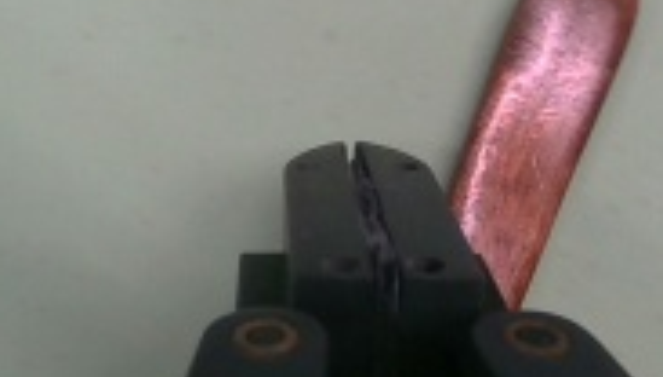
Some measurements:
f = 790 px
Compute the depth of point 541,346 in camera coordinates. I need it in m.
0.070 metres

Compute the depth of the reddish-brown wooden spoon seen at 530,121 in camera coordinates. I need it in m.
0.114 metres

Compute the depth of point 59,226 in camera coordinates. I need it in m.
0.113 metres

Compute the depth of point 501,233 in camera coordinates. I need it in m.
0.112 metres

